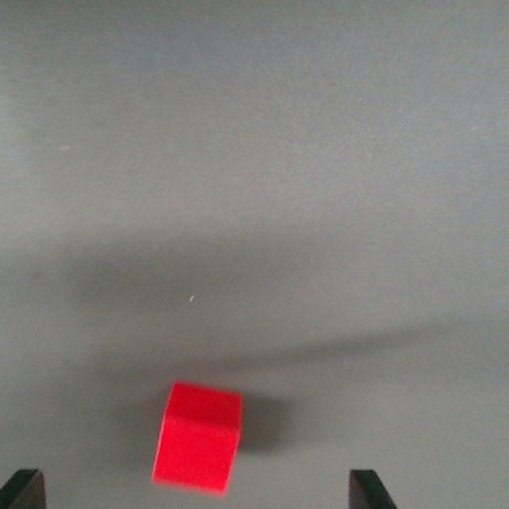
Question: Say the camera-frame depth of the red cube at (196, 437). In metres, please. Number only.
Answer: 0.228

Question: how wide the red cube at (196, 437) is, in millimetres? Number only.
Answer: 34

